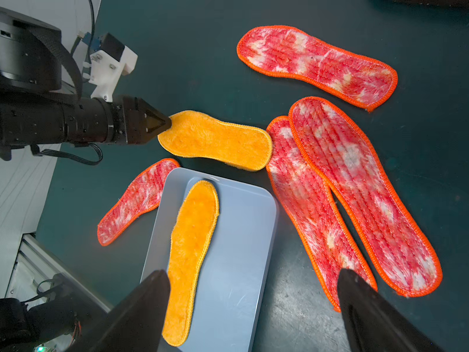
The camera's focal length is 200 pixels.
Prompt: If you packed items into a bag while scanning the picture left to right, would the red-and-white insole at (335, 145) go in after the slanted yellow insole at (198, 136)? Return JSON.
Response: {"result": "yes"}

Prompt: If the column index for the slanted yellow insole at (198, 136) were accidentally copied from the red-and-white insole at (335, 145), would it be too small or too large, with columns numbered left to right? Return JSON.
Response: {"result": "too large"}

